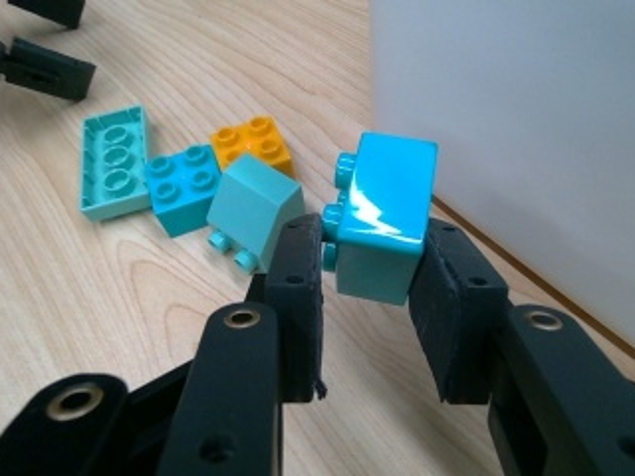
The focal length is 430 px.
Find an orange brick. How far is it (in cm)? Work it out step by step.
Location: (254, 141)
Opposite edges: (213, 145), (286, 145)
Apparent size = 286 - 213 = 73 px
Actual size ~ 3.4 cm
Depth = focal length * actual size / apparent size = 430 * 3.4 / 73 = 20.0 cm
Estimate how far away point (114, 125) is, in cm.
23.1
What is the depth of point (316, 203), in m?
0.20
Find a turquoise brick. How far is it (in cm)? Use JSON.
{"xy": [381, 219], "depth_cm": 9.5}
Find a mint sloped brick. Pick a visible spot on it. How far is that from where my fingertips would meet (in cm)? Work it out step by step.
Where the fingertips would meet: pixel (366, 262), depth ~ 11.2 cm
Mint sloped brick: pixel (253, 207), depth ~ 16.8 cm
Ahead = object depth - fingertip depth = 16.8 - 11.2 = 5.6 cm
Right of the fingertips ~ -4.0 cm
Down from the fingertips ~ -1.8 cm
Total distance = sqrt(ahead**2 + right**2 + down**2) = sqrt(5.6**2 + (-4.0)**2 + (-1.8)**2) = 7.1 cm
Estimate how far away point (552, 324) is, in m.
0.07
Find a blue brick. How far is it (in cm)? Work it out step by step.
Location: (185, 189)
Opposite edges: (174, 153), (198, 227)
Apparent size = sqrt((198 - 174)**2 + (227 - 153)**2) = 78 px
Actual size ~ 3.6 cm
Depth = focal length * actual size / apparent size = 430 * 3.6 / 78 = 19.8 cm
